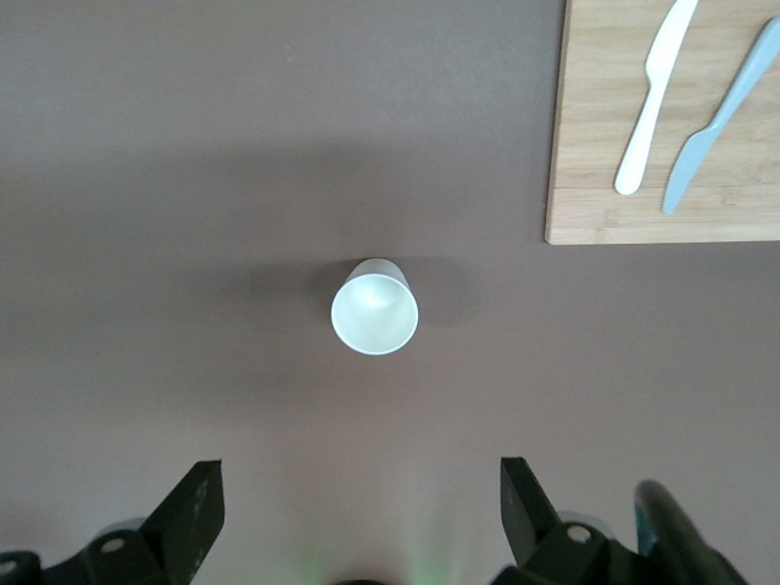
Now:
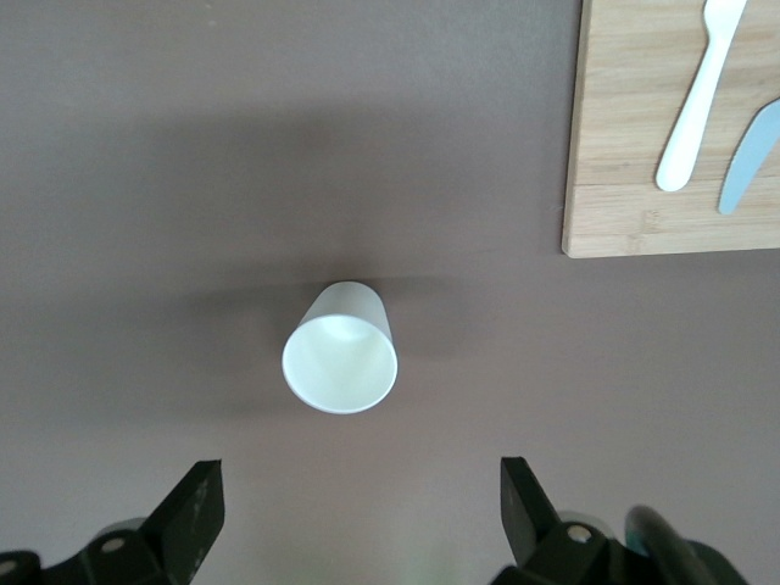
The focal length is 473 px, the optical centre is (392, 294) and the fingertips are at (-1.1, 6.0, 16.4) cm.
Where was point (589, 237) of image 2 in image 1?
[565, 228]
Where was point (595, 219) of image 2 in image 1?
[570, 215]
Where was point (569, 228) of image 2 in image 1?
[550, 221]
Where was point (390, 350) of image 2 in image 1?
[412, 305]
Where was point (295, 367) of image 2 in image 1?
[339, 317]
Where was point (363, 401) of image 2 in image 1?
[389, 346]
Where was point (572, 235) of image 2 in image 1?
[552, 227]
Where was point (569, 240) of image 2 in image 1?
[550, 230]
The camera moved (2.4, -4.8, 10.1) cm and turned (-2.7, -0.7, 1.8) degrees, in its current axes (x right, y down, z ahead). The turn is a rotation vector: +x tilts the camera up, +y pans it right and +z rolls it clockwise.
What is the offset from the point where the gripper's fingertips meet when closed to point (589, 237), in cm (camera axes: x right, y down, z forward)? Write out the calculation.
Same point in image 1: (565, 228)
Lens distortion: small
Without the rotation = (565, 228) rotated by (2.7, 0.7, -1.8) degrees = (570, 199)
Parallax in y = 199 - 237 = -38 px
Pixels from centre = 199 - 294 = -95 px
Depth = (focal length · move down - pixels from centre · move ahead) / parallax = (473 · (-4.8) - (-95) · 10.1) / (-38) = (-2270.4 - (-959.5)) / (-38) = -1310.9 / (-38) = 34.5 cm
Right of the camera = (x - centre x) · depth / focal length = (589 - 392) · 34.5 / 473 = 14.4 cm
Down from the camera = (y - centre y) · depth / focal length = (237 - 294) · 34.5 / 473 = -4.2 cm
Offset = (right, down, depth) - fingertips = (14.4, -4.2, 34.5) - (-1.1, 6.0, 16.4) = (15.5, -10.2, 18.1) cm
Between the fingers? no
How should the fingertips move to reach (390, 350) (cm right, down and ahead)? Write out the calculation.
Same point in image 1: (412, 305)
Lens distortion: small
Without the rotation = (412, 305) rotated by (2.7, 0.7, -1.8) degrees = (418, 282)
Parallax in y = 282 - 350 = -68 px
Pixels from centre = 282 - 294 = -12 px
Depth = (focal length · move down - pixels from centre · move ahead) / parallax = (473 · (-4.8) - (-12) · 10.1) / (-68) = (-2270.4 - (-121.2)) / (-68) = -2149.2 / (-68) = 31.6 cm
Right of the camera = (x - centre x) · depth / focal length = (390 - 392) · 31.6 / 473 = -0.1 cm
Down from the camera = (y - centre y) · depth / focal length = (350 - 294) · 31.6 / 473 = 3.7 cm
Offset = (right, down, depth) - fingertips = (-0.1, 3.7, 31.6) - (-1.1, 6.0, 16.4) = (1.0, -2.3, 15.2) cm
Between the fingers? no
